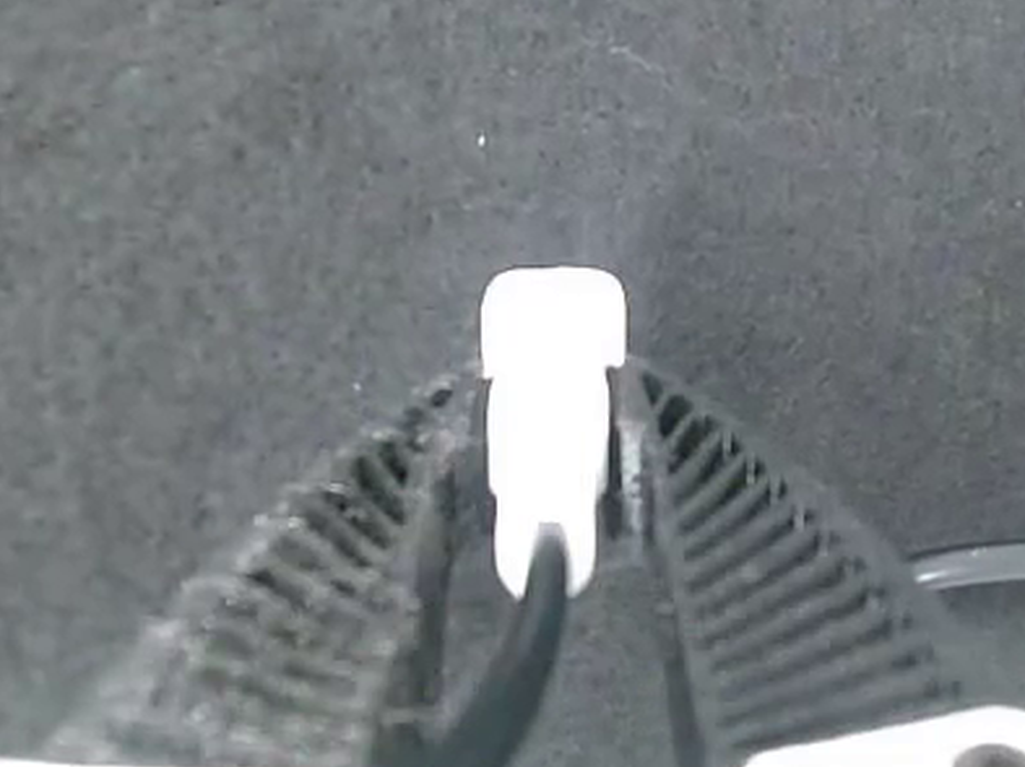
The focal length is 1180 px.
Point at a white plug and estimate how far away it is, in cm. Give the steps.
Location: (552, 354)
Edges: (487, 431), (607, 431)
Span in pixels = 607 − 487 = 120 px
Physical span ≈ 1.2 cm
Distance from the camera = focal length × physical span / span in pixels = 1180 × 1.2 / 120 = 11.8 cm
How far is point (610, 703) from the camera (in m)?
0.161
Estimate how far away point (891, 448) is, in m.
0.168
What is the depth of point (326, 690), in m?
0.084
